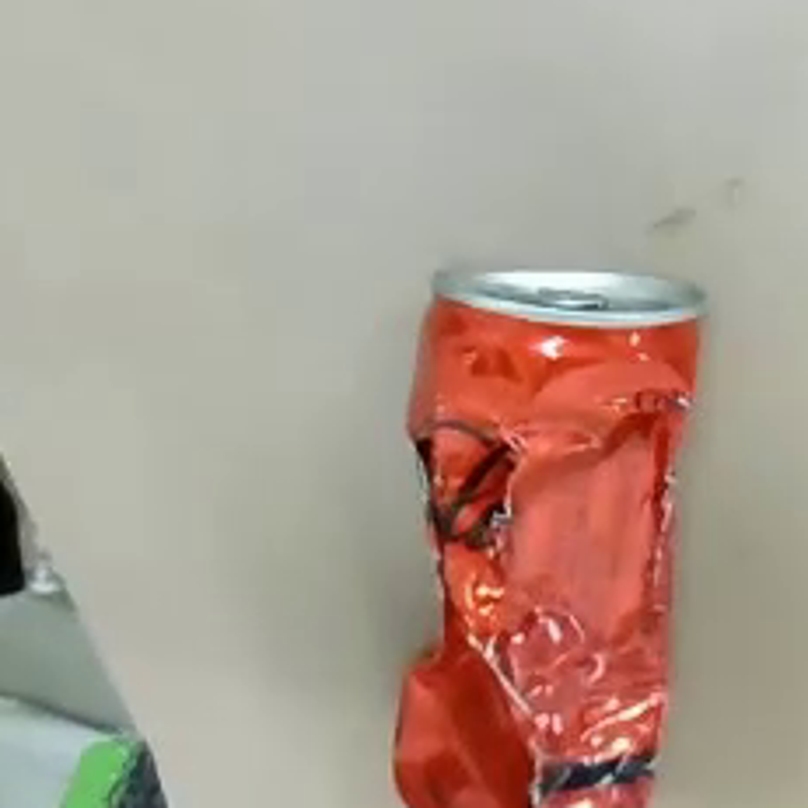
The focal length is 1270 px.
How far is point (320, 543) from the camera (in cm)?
29.1
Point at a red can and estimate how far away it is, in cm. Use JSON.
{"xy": [550, 410], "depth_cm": 21.3}
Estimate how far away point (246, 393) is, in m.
0.285
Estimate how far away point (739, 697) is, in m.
0.270
